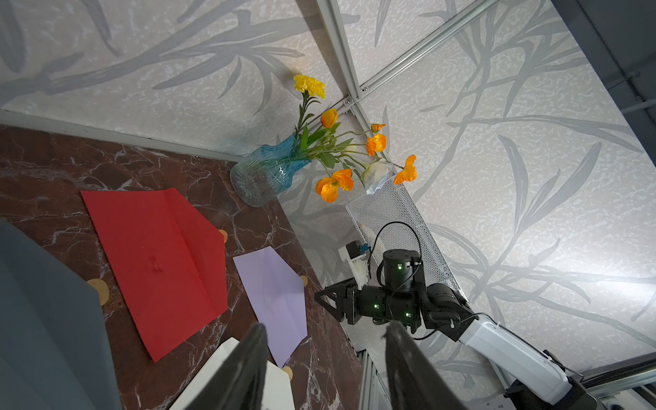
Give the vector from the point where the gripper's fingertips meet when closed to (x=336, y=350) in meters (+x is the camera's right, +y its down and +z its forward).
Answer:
(0.027, 0.338, 0.556)

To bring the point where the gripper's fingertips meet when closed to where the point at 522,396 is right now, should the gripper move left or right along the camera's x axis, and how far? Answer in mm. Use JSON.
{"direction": "right", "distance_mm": 366}

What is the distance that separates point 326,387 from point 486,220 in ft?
2.07

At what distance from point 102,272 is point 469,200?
84.5 centimetres

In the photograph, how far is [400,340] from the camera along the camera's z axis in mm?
80

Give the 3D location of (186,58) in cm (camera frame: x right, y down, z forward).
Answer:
(-21.9, -21.3, 35.9)

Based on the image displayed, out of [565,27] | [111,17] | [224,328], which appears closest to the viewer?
[111,17]

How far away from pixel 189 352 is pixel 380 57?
76.5cm

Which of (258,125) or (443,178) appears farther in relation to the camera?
(443,178)

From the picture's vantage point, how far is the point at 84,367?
214 millimetres

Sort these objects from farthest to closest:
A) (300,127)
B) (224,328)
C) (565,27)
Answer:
(565,27) > (300,127) > (224,328)

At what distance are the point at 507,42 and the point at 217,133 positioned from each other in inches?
33.37

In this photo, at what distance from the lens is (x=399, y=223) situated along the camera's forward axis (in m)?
0.74

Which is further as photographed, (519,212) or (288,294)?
(519,212)

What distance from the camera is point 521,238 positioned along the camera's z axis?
68.8 centimetres

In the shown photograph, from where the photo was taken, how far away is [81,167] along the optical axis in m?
0.31

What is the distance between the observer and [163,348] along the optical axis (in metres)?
0.29

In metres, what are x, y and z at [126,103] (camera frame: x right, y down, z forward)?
(-0.318, -0.150, 0.364)

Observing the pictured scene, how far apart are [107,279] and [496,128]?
0.92 meters

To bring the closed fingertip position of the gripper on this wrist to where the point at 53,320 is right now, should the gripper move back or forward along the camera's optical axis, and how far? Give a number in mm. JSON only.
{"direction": "forward", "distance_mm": 116}

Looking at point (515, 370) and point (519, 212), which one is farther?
point (519, 212)

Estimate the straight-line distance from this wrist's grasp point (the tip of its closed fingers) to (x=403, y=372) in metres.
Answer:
0.03

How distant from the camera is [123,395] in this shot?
0.788 ft

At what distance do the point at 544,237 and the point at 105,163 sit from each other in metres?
1.03

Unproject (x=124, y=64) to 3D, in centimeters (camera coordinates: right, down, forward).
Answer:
(-27.8, -18.0, 31.6)

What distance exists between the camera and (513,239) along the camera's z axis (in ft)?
2.28

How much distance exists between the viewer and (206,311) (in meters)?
0.36
